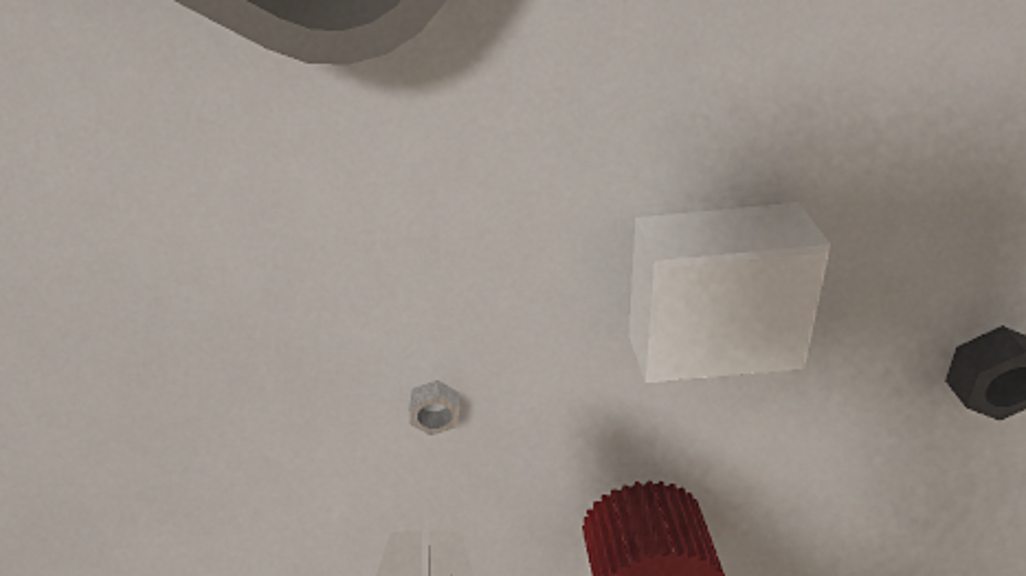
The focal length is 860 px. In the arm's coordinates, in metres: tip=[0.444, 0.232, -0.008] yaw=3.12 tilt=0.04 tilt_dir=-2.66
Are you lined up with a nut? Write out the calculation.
Nut: at (433, 418)
Spot straight below the gripper: (415, 250)
Offset right in the image ≈ 0.004 m
Offset up in the image ≈ -0.041 m
Image right, in the arm's axes = (cos(yaw), sin(yaw)) = (cos(3.12), sin(3.12)) = (-1.000, 0.022)
Image up, in the arm's axes = (-sin(yaw), cos(yaw)) = (-0.022, -1.000)
Move = offset right × image right + offset up × image up = 0.004 × (-1.000, 0.022) + (-0.041) × (-0.022, -1.000) = (-0.003, 0.041) m
Target = tip + move = (0.444, 0.232) + (-0.003, 0.041) = (0.441, 0.273) m
Length of the move = √((-0.003)² + 0.041²) = 0.041 m
Lined up (within 0.02 m)? 0.041 ≥ 0.02, so no
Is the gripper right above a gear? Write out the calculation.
Gear: at (649, 550)
Spot straight below the gripper: (415, 250)
Offset right in the image ≈ 0.048 m
Offset up in the image ≈ -0.065 m
Image right, in the arm's axes = (cos(yaw), sin(yaw)) = (cos(3.12), sin(3.12)) = (-1.000, 0.022)
Image up, in the arm's axes = (-sin(yaw), cos(yaw)) = (-0.022, -1.000)
Move = offset right × image right + offset up × image up = 0.048 × (-1.000, 0.022) + (-0.065) × (-0.022, -1.000) = (-0.047, 0.066) m
Target = tip + move = (0.444, 0.232) + (-0.047, 0.066) = (0.397, 0.298) m
Length of the move = √((-0.047)² + 0.066²) = 0.081 m
Lined up (within 0.02 m)? 0.081 ≥ 0.02, so no
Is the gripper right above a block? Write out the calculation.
Block: at (726, 291)
Spot straight below the gripper: (415, 250)
Offset right in the image ≈ 0.052 m
Offset up in the image ≈ 0.001 m
Image right, in the arm's axes = (cos(yaw), sin(yaw)) = (cos(3.12), sin(3.12)) = (-1.000, 0.022)
Image up, in the arm's axes = (-sin(yaw), cos(yaw)) = (-0.022, -1.000)
Move = offset right × image right + offset up × image up = 0.052 × (-1.000, 0.022) + 0.001 × (-0.022, -1.000) = (-0.052, 0.000) m
Target = tip + move = (0.444, 0.232) + (-0.052, 0.000) = (0.392, 0.232) m
Length of the move = √((-0.052)² + 0.000²) = 0.052 m
Lined up (within 0.02 m)? 0.052 ≥ 0.02, so no
